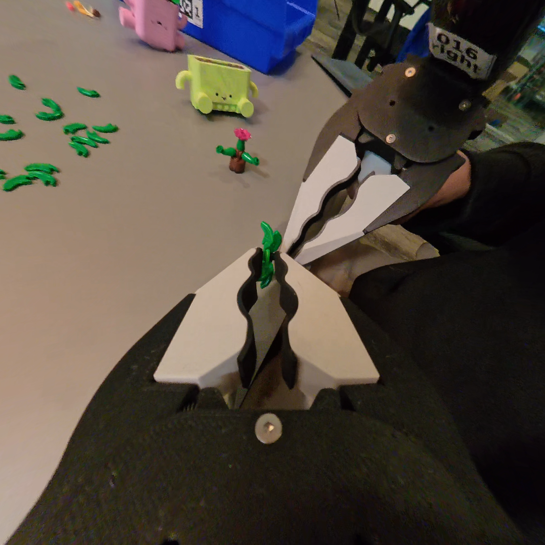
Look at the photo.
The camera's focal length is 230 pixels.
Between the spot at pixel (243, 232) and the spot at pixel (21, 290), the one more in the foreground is the spot at pixel (21, 290).
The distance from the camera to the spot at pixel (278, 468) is 44 millimetres.
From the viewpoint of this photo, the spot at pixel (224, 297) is 93 millimetres away.
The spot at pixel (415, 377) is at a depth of 65 millimetres.
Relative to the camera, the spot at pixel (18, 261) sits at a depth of 138 millimetres.
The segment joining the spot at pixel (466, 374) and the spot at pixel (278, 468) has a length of 148 millimetres.
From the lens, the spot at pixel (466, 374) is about 136 millimetres away.
